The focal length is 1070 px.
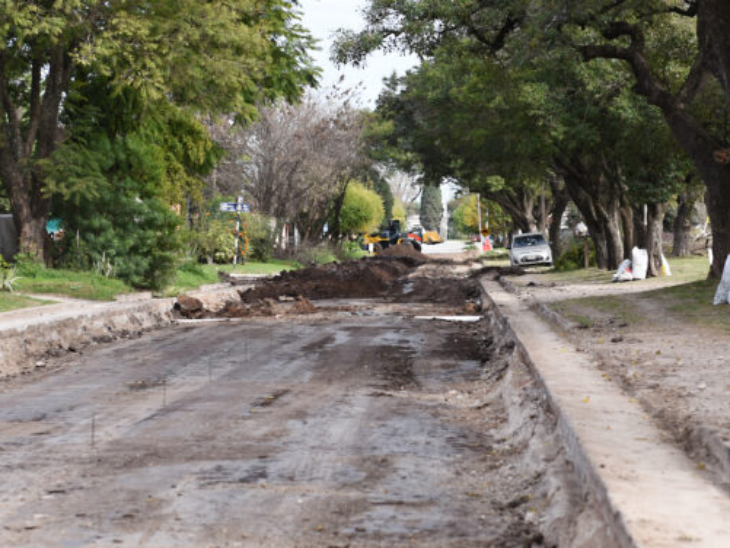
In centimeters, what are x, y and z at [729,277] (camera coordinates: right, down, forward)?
(630, 6, 1866)

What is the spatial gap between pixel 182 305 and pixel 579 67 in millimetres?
12183

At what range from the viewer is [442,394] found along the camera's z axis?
10888 millimetres

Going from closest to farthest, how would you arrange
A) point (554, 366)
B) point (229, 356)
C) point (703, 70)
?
point (554, 366)
point (229, 356)
point (703, 70)

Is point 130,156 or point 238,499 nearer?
point 238,499

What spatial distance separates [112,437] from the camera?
8129mm

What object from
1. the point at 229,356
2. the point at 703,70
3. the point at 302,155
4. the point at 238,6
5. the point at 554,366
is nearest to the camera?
the point at 554,366

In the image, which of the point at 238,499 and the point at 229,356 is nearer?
the point at 238,499

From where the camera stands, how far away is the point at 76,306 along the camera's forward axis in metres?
21.5

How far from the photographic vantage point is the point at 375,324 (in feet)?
67.3

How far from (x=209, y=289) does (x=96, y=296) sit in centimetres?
572

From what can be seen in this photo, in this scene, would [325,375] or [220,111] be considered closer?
[325,375]

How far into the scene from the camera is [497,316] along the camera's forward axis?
1946 cm

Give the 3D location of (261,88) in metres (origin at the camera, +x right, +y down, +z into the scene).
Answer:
(-2.97, -5.34, 30.80)

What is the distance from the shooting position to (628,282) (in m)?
29.5

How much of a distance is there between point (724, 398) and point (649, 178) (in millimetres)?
25782

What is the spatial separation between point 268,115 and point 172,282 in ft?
82.9

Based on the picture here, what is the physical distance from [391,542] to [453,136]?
35568 millimetres

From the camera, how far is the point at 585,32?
75.7 feet

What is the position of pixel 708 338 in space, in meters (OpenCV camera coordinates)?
(4.08, 0.77, 12.81)

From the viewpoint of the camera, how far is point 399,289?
3674cm

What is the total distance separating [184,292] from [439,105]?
1796 centimetres

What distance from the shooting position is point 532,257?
47.5 m
